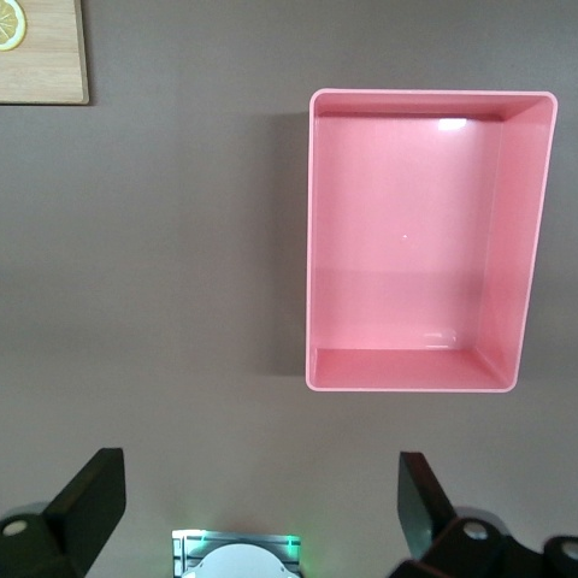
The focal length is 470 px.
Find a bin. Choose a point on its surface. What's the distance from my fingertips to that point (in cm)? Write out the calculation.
Where the fingertips would meet: pixel (266, 460), depth ≈ 16.4 cm
Bin: pixel (414, 240), depth ≈ 58.2 cm
Ahead = object depth - fingertip depth = 58.2 - 16.4 = 41.8 cm
Right of the fingertips ≈ 15.8 cm
Down from the fingertips ≈ -12.3 cm
Straight-line distance = sqrt(ahead^2 + right^2 + down^2) = sqrt(41.8^2 + 15.8^2 + (-12.3)^2) = 46.3 cm
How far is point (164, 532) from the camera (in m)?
0.709
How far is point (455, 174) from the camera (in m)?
0.560
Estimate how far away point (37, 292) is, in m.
0.606
